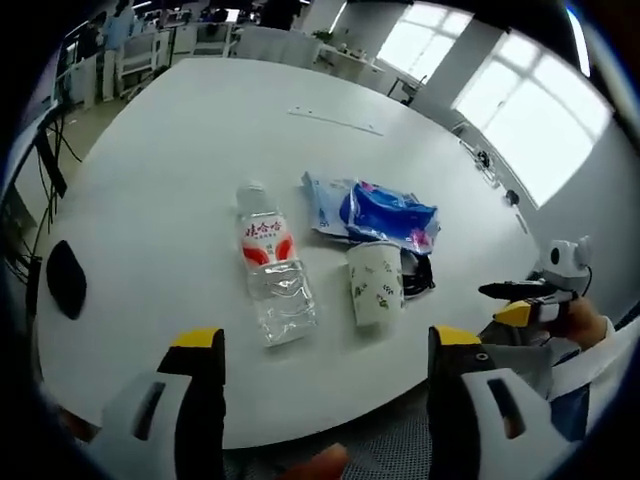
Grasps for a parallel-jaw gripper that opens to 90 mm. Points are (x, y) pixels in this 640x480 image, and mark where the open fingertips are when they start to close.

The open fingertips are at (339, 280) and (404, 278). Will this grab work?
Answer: Yes

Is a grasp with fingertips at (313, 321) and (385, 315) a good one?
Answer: No

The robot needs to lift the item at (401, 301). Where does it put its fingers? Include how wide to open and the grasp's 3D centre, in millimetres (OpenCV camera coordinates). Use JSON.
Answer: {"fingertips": [[340, 281], [403, 278]], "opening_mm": 85, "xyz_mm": [52, 45, 219]}

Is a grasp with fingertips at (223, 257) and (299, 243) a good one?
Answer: Yes

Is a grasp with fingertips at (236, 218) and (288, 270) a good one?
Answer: No

